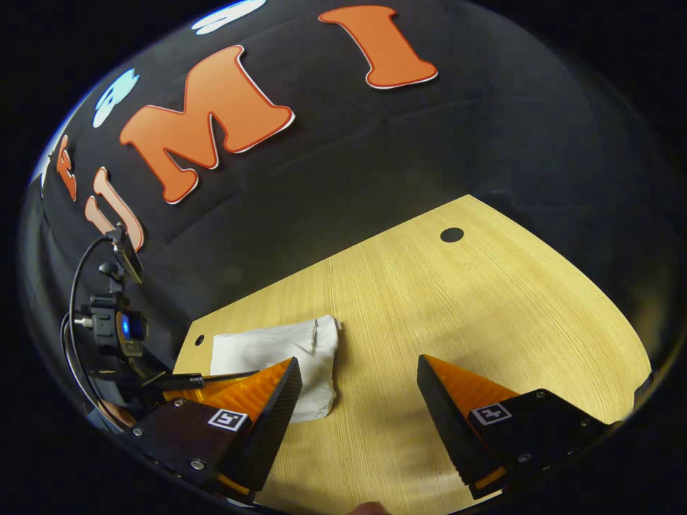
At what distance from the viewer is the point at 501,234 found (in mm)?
378

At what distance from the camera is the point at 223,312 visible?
2.273 feet

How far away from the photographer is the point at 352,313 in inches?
16.69

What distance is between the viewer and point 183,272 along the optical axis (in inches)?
23.43

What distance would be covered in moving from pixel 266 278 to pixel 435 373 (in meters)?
0.613

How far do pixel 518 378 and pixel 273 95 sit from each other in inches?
25.08

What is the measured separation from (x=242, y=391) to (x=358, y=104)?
495 mm

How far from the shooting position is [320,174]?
17.86 inches

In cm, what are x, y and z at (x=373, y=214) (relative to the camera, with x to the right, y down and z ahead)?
(7.3, -11.7, 54.4)

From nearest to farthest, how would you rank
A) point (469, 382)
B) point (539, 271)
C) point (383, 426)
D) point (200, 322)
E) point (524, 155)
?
point (469, 382) → point (383, 426) → point (539, 271) → point (524, 155) → point (200, 322)

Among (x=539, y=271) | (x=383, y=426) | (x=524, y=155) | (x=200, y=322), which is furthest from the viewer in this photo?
(x=200, y=322)

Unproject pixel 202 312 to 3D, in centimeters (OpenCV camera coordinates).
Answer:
(-54.0, 23.6, 73.9)

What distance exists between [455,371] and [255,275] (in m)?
0.621

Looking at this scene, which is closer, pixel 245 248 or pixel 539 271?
pixel 539 271

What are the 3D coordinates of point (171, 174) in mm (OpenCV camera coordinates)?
(-393, -217, 381)

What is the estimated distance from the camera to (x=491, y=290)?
0.307 m

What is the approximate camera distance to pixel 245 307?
0.643 m

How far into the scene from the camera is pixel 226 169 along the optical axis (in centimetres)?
40.8

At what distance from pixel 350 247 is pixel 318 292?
6.48 inches

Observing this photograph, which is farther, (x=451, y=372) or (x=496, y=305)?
(x=496, y=305)

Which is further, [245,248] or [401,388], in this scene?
[245,248]

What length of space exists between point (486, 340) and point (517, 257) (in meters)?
0.182

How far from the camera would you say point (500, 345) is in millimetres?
234
